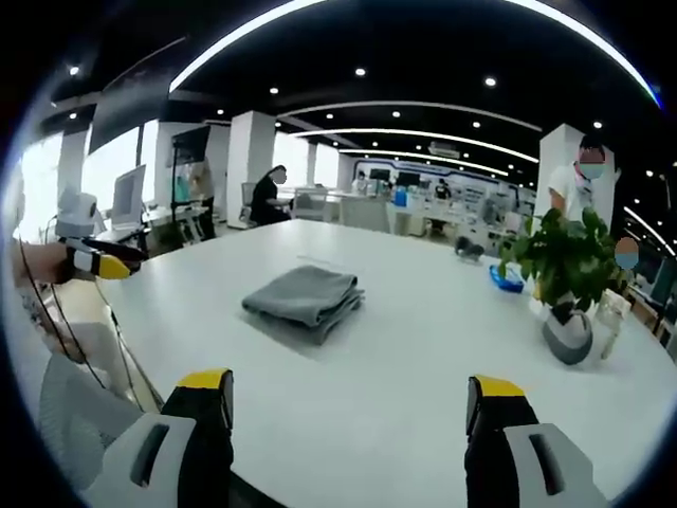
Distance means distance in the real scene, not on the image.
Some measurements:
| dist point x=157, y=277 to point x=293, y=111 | 444.2 centimetres. |
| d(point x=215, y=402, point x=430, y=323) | 41.4 centimetres. |
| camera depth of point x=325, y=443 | 18.0 centimetres. |
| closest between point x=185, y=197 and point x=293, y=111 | Point x=185, y=197. |
